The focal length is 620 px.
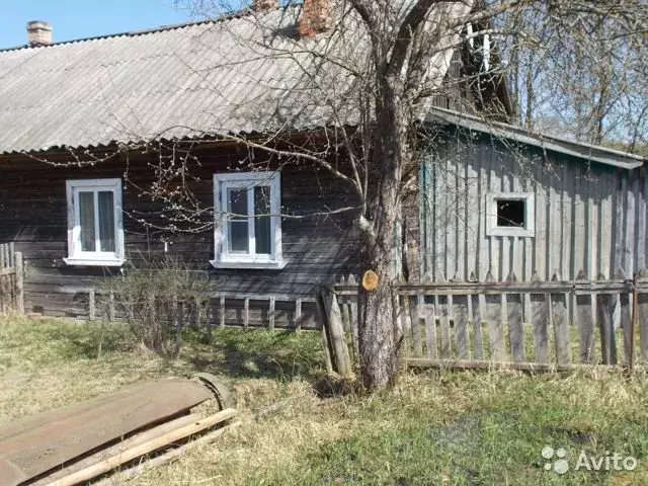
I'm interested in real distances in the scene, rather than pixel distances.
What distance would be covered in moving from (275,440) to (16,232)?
8233 mm

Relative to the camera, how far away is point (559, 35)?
16.3ft

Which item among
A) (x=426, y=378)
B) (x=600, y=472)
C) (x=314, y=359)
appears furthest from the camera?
(x=314, y=359)

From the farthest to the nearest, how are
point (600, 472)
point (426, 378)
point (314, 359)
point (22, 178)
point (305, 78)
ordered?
point (22, 178) > point (305, 78) > point (314, 359) > point (426, 378) > point (600, 472)

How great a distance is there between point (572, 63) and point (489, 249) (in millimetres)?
3600

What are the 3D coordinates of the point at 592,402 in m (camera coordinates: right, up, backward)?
(2.00, -1.18, -4.60)

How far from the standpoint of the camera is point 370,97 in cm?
554

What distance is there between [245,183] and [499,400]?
526 cm

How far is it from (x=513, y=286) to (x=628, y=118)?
1.93 meters

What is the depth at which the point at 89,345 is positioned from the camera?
8.10 meters

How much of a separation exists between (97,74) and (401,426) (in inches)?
397

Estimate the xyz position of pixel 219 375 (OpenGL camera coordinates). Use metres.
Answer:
(-1.10, -1.39, -6.51)

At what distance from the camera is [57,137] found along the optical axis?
9.67 m

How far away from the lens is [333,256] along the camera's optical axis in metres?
8.63

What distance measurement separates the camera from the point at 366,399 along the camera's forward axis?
503cm

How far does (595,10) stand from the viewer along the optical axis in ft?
15.4

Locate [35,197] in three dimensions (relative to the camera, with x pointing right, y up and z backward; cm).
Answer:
(-490, 77, -1052)

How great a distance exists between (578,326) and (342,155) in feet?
13.3

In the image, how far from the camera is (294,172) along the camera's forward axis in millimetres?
8727

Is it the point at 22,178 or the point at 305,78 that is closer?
the point at 305,78

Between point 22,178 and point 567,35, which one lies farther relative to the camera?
point 22,178

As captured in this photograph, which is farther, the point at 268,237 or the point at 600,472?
the point at 268,237

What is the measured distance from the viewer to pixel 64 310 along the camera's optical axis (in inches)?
411
